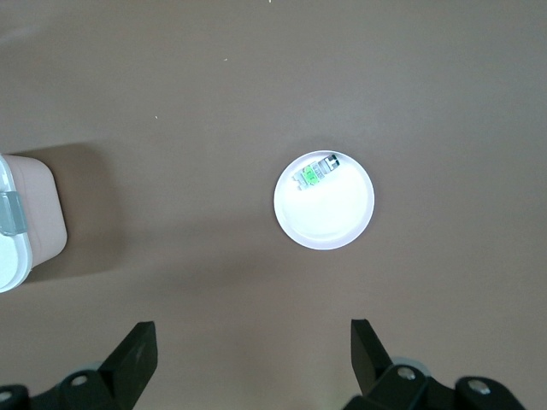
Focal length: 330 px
The spot at 135,56 appears at a camera distance of 0.61 meters.
The depth of the spot at 144,190 is 0.64 meters.
The camera is separated from the spot at 442,93 by 0.59 meters.
The camera depth at the spot at 476,233 is 0.62 meters.
The distance separating the spot at 206,67 and the spot at 442,93 is roughly 0.43 meters.
The distance separating the spot at 476,233 and the spot at 385,340 is roughly 0.27 meters.
The spot at 206,67 is at a depth of 0.60 meters.
The distance from the camera to the spot at 385,340 is 0.66 meters.
